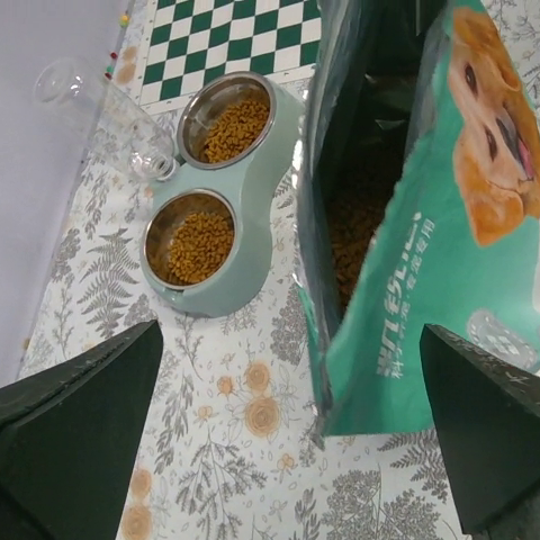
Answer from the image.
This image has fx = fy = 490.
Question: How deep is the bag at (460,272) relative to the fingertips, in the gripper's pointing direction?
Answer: 2.0 inches

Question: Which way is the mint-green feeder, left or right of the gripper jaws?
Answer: left

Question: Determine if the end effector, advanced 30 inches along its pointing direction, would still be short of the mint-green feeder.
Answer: no

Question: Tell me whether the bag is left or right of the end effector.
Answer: right

